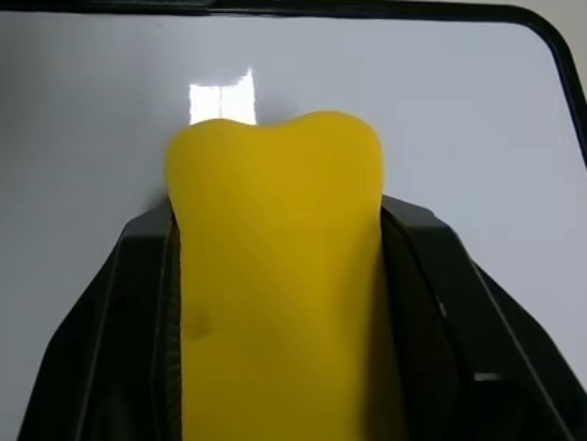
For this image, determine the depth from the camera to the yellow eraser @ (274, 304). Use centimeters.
9 cm
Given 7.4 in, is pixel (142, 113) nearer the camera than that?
Yes
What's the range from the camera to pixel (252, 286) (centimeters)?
9 cm
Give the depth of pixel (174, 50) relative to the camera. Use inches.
4 in
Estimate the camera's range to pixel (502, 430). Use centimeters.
7 cm
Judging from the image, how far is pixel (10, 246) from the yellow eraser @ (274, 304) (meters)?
0.05 m
